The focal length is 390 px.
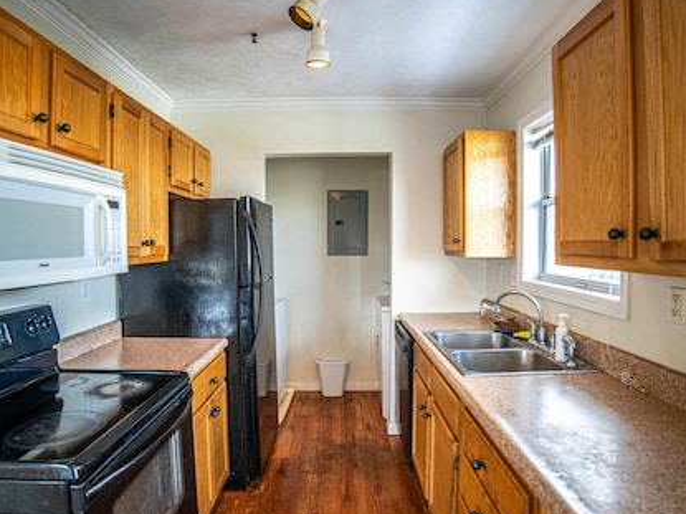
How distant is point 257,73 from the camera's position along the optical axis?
2.44 meters

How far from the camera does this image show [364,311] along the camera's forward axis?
12.9 feet

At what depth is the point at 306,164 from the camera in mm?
3856

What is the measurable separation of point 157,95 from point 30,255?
2.02 m

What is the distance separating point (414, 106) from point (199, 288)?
200 centimetres

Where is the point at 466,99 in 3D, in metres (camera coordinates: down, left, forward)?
(-1.16, -0.91, 2.90)

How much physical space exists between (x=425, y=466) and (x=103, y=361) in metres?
1.66

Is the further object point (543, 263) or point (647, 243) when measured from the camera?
point (543, 263)

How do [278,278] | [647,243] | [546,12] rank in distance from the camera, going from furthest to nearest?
1. [278,278]
2. [546,12]
3. [647,243]

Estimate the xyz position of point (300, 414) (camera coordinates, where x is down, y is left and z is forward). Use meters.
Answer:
(1.33, 0.37, 3.36)

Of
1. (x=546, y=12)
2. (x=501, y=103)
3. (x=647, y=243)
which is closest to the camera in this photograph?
(x=647, y=243)

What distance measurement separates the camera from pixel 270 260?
2749mm

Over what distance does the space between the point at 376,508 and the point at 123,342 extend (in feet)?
5.35

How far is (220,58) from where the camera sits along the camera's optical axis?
225 centimetres

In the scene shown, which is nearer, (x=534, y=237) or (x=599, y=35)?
(x=599, y=35)

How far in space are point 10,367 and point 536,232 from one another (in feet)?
8.42

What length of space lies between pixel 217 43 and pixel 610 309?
224 cm

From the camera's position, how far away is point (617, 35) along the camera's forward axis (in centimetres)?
102

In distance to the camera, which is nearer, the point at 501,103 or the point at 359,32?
the point at 359,32

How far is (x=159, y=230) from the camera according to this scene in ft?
6.81

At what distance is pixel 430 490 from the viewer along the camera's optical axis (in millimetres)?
1962

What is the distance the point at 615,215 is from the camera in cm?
105

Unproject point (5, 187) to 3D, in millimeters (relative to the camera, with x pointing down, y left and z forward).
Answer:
(-183, 888, 1032)
